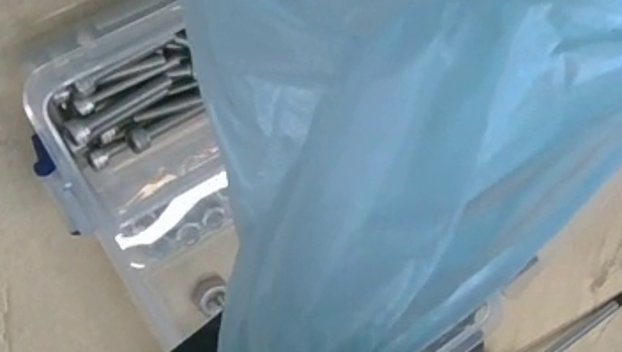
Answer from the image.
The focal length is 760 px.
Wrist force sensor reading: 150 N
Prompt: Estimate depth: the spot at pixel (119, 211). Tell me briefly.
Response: About 25 cm from the camera.

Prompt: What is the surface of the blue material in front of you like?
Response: It is wrinkled and creased, with a slight sheen.

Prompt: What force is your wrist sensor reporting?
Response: 150 N

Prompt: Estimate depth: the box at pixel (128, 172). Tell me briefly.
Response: It's 25 cm away.

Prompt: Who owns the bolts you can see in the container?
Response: Can't tell from the photo.

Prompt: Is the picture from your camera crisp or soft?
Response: It is rather soft, with fine details a little blurred.

